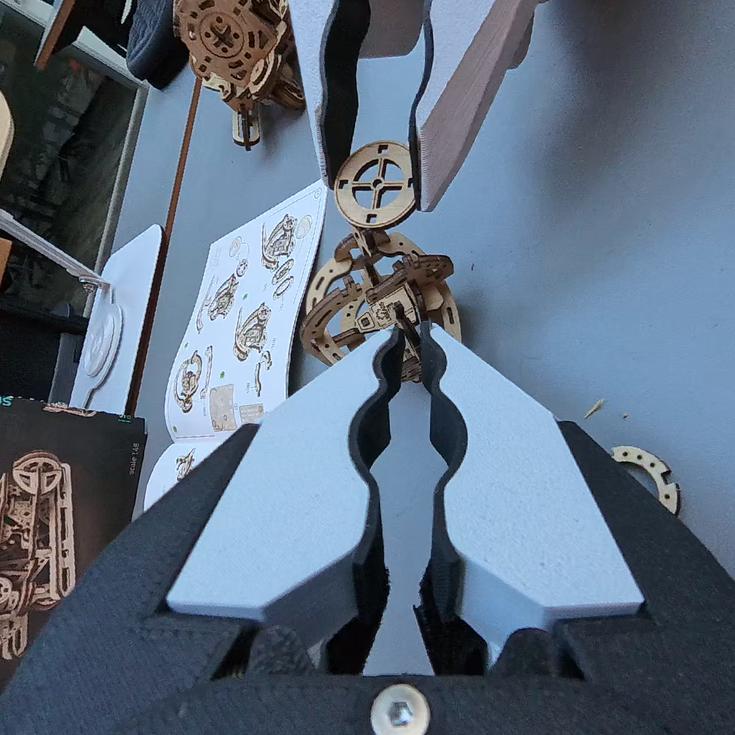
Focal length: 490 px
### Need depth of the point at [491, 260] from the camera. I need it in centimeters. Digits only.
18.4

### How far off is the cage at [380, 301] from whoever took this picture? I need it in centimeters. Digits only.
15.6

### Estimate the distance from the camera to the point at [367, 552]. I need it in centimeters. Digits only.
7.2

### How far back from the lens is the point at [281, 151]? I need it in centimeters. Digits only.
33.7

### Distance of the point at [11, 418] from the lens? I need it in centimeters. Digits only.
33.4

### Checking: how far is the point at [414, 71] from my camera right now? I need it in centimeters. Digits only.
24.9

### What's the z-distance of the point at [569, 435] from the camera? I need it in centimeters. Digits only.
8.8

